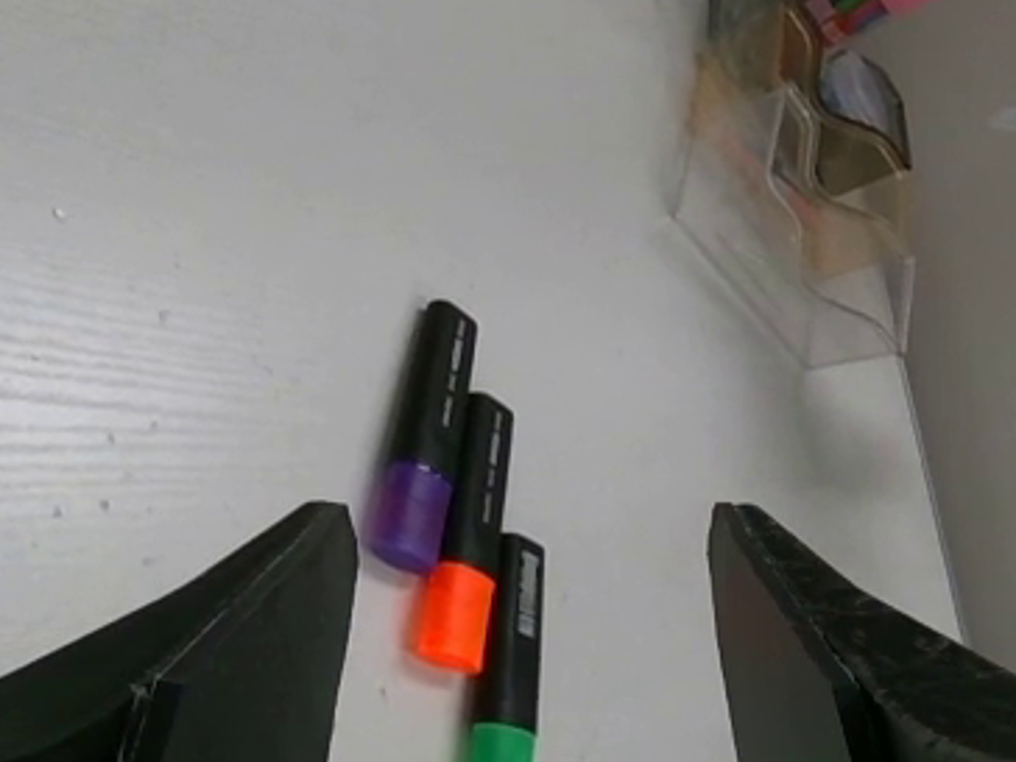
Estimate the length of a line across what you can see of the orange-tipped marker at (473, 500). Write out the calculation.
Real size: about 10.4 cm
Edges: (446, 667), (491, 397)
Apparent size = sqrt((491 - 446)^2 + (667 - 397)^2) = 274 px
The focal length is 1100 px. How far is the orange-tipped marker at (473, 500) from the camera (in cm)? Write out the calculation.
Distance = focal length * real size / apparent size = 1100 * 10.4 / 274 = 41.8 cm
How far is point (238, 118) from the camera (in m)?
0.373
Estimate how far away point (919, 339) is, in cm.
88.1
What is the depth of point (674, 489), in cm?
52.9
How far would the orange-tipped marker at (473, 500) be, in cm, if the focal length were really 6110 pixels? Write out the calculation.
Distance = focal length * real size / apparent size = 6110 * 10.4 / 274 = 231.9 cm
